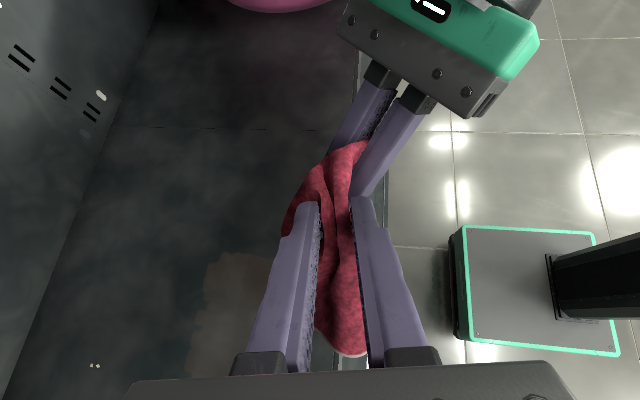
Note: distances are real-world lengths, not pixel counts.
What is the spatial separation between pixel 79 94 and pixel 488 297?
45.56 inches

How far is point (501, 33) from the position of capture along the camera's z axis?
116 millimetres

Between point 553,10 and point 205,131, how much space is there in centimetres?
227.2

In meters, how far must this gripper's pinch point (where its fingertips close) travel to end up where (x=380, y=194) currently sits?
1.170

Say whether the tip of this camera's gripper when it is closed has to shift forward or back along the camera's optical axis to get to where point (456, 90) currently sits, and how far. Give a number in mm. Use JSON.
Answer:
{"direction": "back", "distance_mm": 37}

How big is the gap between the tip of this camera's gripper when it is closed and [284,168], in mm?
123

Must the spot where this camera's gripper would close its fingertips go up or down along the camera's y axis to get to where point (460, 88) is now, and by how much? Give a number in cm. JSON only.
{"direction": "up", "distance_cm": 5.5}

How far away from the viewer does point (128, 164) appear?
29.9 cm

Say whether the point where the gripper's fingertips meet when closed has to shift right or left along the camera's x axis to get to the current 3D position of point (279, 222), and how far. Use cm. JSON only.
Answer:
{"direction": "left", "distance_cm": 4.3}

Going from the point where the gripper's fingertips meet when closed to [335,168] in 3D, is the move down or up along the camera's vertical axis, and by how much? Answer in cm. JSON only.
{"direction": "up", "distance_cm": 2.4}

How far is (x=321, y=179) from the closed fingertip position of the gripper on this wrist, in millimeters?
20

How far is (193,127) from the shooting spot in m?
0.306

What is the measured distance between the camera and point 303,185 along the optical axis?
6.83 inches

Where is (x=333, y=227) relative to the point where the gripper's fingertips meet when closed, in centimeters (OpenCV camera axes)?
(-0.1, 0.7, -0.7)

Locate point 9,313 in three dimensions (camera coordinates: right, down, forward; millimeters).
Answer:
(-240, 88, 235)

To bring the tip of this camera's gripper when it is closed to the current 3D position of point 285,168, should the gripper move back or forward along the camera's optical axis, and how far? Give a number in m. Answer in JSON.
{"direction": "forward", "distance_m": 0.110}

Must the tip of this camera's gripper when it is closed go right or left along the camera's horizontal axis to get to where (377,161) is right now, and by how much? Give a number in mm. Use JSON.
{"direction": "right", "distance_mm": 24}

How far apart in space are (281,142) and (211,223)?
0.098 m

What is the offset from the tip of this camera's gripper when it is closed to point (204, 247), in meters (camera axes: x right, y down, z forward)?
(-0.107, 0.033, 0.091)

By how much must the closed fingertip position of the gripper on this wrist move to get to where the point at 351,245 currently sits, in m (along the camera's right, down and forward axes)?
(0.008, 0.016, -0.014)
